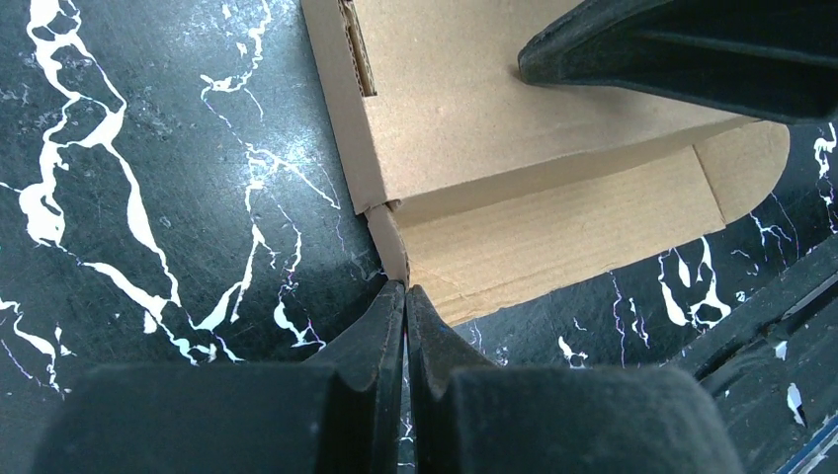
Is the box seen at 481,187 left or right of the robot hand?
right
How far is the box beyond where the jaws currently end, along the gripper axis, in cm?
2.5 cm
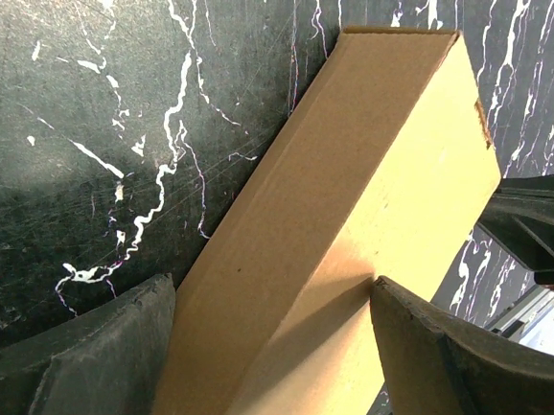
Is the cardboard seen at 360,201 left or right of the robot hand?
right
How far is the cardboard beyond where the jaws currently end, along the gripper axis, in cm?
0.5 cm
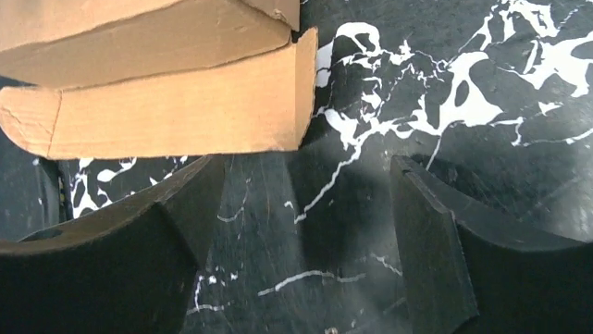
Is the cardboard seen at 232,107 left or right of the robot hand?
left
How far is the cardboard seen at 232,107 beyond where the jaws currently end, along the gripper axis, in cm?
4.6 cm
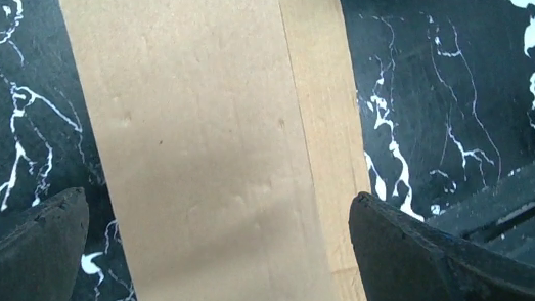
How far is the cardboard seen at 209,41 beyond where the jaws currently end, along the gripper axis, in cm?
7.3 cm
